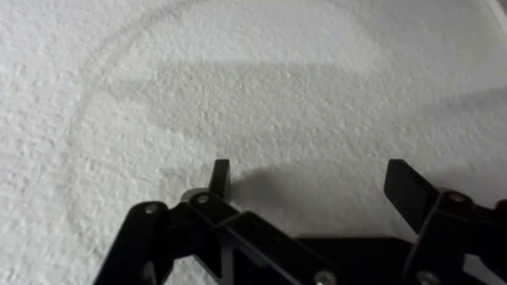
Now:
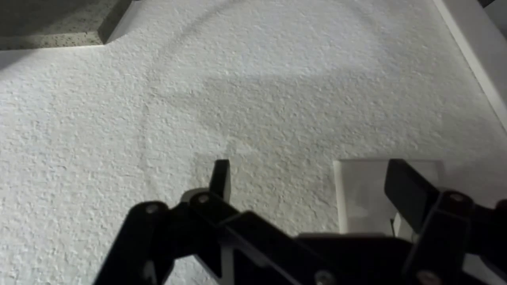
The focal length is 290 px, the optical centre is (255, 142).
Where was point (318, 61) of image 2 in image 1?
[399, 92]
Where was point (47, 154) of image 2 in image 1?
[30, 115]
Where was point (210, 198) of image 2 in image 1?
on the gripper
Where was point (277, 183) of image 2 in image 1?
hidden
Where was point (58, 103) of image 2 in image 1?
[60, 49]
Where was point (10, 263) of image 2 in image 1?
out of view
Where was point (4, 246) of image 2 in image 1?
out of view
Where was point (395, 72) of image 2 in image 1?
[489, 133]
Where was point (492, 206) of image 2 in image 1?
on the gripper
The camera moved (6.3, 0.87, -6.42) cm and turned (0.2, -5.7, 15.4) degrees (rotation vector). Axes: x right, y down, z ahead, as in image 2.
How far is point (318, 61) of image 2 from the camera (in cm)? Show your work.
In image 1: (399, 92)
Lens distortion: small
Without the rotation = (399, 92) rotated by (-0.2, 5.7, -15.4) degrees = (417, 48)
Shift in x = 417 - 318 = 99 px
Pixels from centre = 417 - 255 = 162 px
Depth = (focal length × move right - pixels from centre × move ahead) / shift = (290 × 6.3 - 162 × (-6.42)) / 99 = (1827 - (-1040.04)) / 99 = 2867.04 / 99 = 29.0 cm
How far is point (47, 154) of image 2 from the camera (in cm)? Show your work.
In image 1: (30, 115)
Lens distortion: small
Without the rotation = (30, 115) rotated by (-0.2, 5.7, -15.4) degrees = (74, 171)
Shift in x = 74 - 47 = 27 px
Pixels from centre = 74 - 255 = -181 px
Depth = (focal length × move right - pixels from centre × move ahead) / shift = (290 × 6.3 - (-181) × (-6.42)) / 27 = (1827 - 1162.02) / 27 = 664.98 / 27 = 24.6 cm
